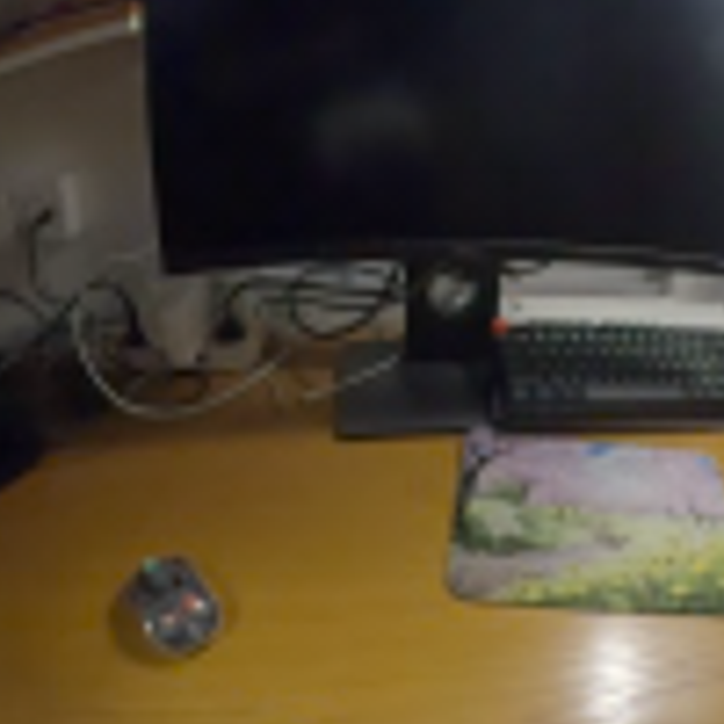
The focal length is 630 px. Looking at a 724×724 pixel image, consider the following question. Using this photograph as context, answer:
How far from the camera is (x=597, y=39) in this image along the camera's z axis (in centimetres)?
47.0

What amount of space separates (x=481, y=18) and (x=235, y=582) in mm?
502

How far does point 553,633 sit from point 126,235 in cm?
71.0

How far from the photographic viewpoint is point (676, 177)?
52.6 centimetres

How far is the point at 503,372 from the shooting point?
0.638m

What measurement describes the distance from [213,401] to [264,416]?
69 millimetres

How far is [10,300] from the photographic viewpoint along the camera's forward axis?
2.744ft

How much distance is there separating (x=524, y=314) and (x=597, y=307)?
108 millimetres

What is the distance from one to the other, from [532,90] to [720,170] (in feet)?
0.652

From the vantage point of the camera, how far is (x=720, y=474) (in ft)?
1.849

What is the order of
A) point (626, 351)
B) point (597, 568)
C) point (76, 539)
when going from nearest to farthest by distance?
1. point (597, 568)
2. point (76, 539)
3. point (626, 351)

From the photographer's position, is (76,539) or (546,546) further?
(76,539)

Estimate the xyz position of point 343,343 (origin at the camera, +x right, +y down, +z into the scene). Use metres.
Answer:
(-0.024, -0.024, 0.809)

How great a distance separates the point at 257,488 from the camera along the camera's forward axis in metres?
0.578

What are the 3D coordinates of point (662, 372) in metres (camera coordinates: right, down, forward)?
(0.321, 0.001, 0.633)

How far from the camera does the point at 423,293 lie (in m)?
0.689

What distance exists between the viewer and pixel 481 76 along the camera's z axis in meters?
0.491

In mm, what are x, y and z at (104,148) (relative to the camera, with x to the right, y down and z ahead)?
(-340, -295, 746)

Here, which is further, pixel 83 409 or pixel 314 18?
pixel 83 409

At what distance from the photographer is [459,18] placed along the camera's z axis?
46.6cm

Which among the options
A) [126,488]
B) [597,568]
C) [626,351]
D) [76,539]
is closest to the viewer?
[597,568]

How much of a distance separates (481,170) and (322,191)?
136 millimetres

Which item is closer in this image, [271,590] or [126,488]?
[271,590]
